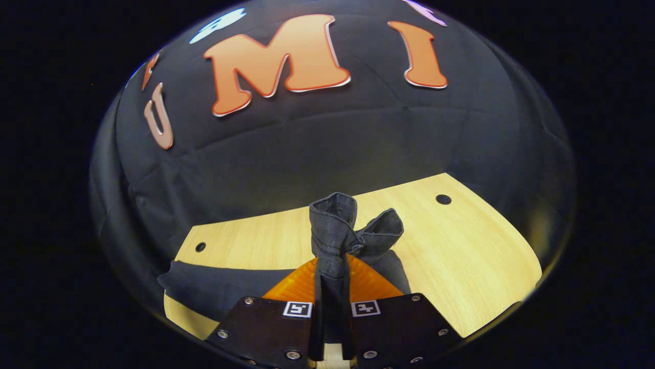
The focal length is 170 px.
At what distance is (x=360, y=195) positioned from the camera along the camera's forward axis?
0.560m

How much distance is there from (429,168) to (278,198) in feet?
1.868

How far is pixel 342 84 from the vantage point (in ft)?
1.035

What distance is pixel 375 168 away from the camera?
0.502 metres

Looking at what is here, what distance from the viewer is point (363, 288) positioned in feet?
0.281

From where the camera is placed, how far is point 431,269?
24.4 cm

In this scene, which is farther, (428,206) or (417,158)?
(417,158)

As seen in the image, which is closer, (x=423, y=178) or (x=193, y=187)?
(x=193, y=187)

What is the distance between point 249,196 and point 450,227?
1.981ft

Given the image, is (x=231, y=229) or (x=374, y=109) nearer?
(x=374, y=109)

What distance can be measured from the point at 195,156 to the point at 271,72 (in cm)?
35.1

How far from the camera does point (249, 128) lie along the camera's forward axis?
358 millimetres

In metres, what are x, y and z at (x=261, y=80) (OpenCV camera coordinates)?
(-0.154, -0.286, 0.279)

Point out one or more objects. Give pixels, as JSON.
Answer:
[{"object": "jeans", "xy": [333, 241]}, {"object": "wooden table", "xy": [460, 257]}]

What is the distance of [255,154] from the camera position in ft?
1.344

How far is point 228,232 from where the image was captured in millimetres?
509

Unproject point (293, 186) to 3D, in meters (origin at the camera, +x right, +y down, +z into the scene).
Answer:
(-0.103, -0.010, 0.499)

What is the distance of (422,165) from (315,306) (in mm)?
608
